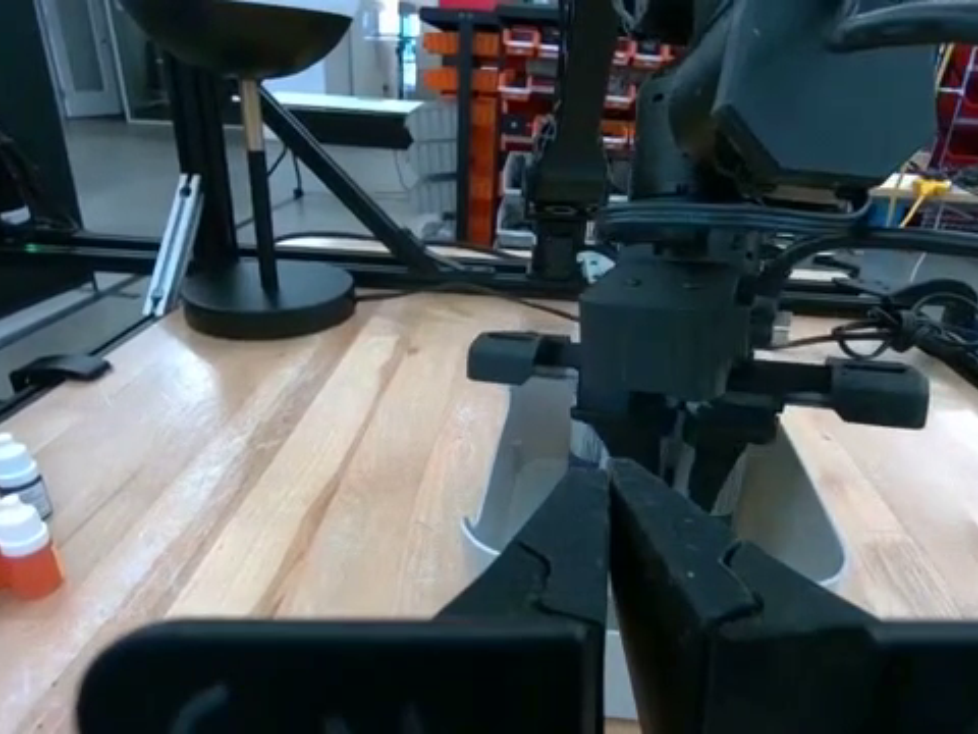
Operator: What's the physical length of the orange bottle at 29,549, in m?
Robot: about 0.048 m
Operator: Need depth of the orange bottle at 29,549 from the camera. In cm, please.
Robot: about 28.6 cm
